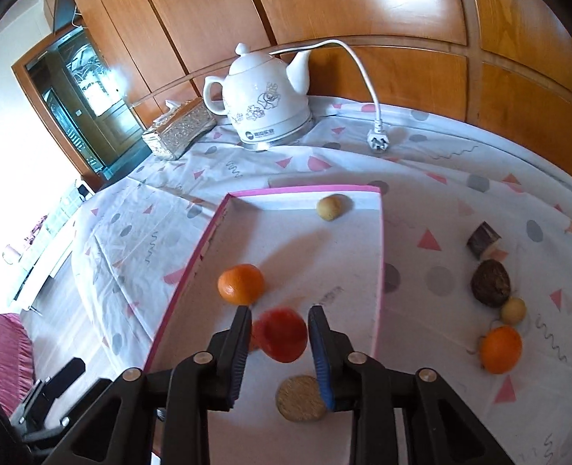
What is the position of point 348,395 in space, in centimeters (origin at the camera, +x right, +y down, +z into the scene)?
(2.1, 5.2, 6.2)

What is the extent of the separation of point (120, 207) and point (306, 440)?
0.589m

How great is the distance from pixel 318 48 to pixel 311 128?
0.168 metres

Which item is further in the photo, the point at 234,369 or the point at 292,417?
the point at 292,417

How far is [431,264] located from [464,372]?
105 mm

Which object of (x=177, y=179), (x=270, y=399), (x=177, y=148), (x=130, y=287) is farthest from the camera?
(x=177, y=148)

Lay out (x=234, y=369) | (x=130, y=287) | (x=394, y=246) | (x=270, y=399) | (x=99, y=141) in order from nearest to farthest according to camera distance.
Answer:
(x=234, y=369), (x=270, y=399), (x=394, y=246), (x=130, y=287), (x=99, y=141)

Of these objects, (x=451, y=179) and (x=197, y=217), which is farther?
(x=197, y=217)

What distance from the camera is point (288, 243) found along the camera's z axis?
25.2 centimetres

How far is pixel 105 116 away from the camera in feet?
9.333

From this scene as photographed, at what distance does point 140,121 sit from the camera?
1.136 metres

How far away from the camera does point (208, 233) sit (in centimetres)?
26.5

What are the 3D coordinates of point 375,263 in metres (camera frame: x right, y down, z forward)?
(0.082, 0.028, 0.207)

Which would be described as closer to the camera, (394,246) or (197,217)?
(394,246)

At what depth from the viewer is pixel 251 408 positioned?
0.152 m

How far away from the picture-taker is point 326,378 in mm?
71

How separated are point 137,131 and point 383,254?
461.8 cm

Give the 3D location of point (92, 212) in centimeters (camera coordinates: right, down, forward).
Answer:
(-53.8, -6.7, 50.5)

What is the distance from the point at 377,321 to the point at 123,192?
2.198 feet

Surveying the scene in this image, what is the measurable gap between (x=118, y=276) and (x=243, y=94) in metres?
0.358

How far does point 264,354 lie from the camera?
0.181 m

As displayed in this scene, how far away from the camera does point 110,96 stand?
113.19 inches

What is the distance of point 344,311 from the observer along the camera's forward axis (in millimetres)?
188
